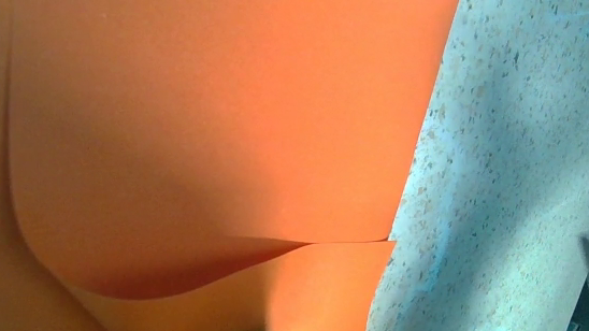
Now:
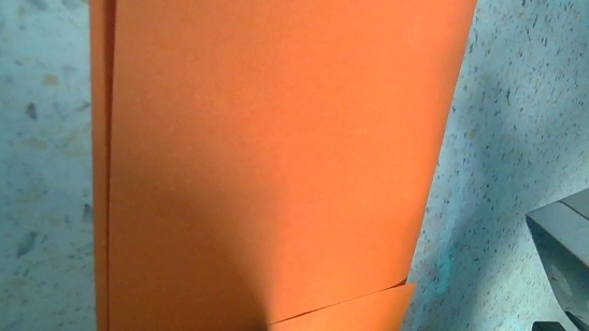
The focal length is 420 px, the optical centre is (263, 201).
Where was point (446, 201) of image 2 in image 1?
[449, 160]
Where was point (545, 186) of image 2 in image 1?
[545, 171]
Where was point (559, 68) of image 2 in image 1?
[566, 43]
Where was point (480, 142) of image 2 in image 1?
[486, 103]
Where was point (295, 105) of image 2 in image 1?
[299, 0]
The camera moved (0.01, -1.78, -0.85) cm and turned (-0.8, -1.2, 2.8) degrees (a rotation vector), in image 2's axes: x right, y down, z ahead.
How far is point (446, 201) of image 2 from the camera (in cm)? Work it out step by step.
In image 1: (449, 160)
Lens distortion: small
Corrected for the turn = (449, 160) rotated by (0.8, 1.2, -2.8) degrees = (458, 144)
Disparity in y = 144 - 201 = -57 px
Pixels from centre = 144 - 201 = -57 px
Depth = (focal length × move down - pixels from centre × move ahead) / disparity = (420 × (-1.78) - (-57) × (-0.85)) / (-57) = (-747.6 - 48.45) / (-57) = -796.05 / (-57) = 14.0 cm
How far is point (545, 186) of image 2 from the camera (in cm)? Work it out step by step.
In image 1: (545, 171)
Lens distortion: small
Corrected for the turn = (545, 171) rotated by (0.8, 1.2, -2.8) degrees = (556, 150)
Disparity in y = 150 - 186 = -36 px
Pixels from centre = 150 - 201 = -51 px
Depth = (focal length × move down - pixels from centre × move ahead) / disparity = (420 × (-1.78) - (-51) × (-0.85)) / (-36) = (-747.6 - 43.35) / (-36) = -790.95 / (-36) = 22.0 cm
